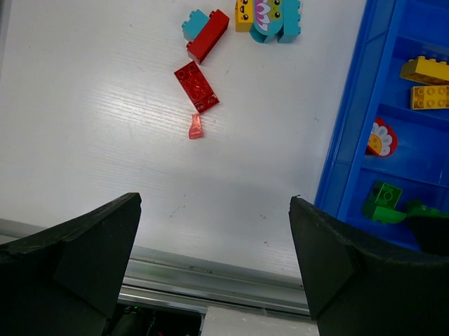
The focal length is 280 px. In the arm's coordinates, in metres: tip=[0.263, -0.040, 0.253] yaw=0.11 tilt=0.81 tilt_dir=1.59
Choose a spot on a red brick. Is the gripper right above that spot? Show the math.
Red brick: pixel (208, 35)
Where the gripper would land: (204, 168)
Error right in the image ≈ 0.005 m
Error up in the image ≈ 0.170 m
Image right, in the arm's axes = (cos(yaw), sin(yaw)) = (cos(0.11), sin(0.11)) = (0.994, 0.110)
Image up, in the arm's axes = (-sin(yaw), cos(yaw)) = (-0.110, 0.994)
Move = error right × image right + error up × image up = 0.005 × (0.994, 0.110) + 0.170 × (-0.110, 0.994) = (-0.014, 0.170) m
Target = tip + move = (0.263, -0.040) + (-0.014, 0.170) = (0.249, 0.130) m
Distance to move = √((-0.014)² + 0.170²) = 0.171 m
Lined up (within 0.02 m)? 0.171 ≥ 0.02, so no
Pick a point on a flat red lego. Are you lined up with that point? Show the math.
Flat red lego: pixel (197, 85)
Where the gripper would land: (204, 168)
Error right in the image ≈ -0.010 m
Error up in the image ≈ 0.111 m
Image right, in the arm's axes = (cos(yaw), sin(yaw)) = (cos(0.11), sin(0.11)) = (0.994, 0.110)
Image up, in the arm's axes = (-sin(yaw), cos(yaw)) = (-0.110, 0.994)
Move = error right × image right + error up × image up = -0.010 × (0.994, 0.110) + 0.111 × (-0.110, 0.994) = (-0.022, 0.109) m
Target = tip + move = (0.263, -0.040) + (-0.022, 0.109) = (0.241, 0.069) m
Distance to move = √((-0.022)² + 0.109²) = 0.111 m
Lined up (within 0.02 m)? 0.111 ≥ 0.02, so no
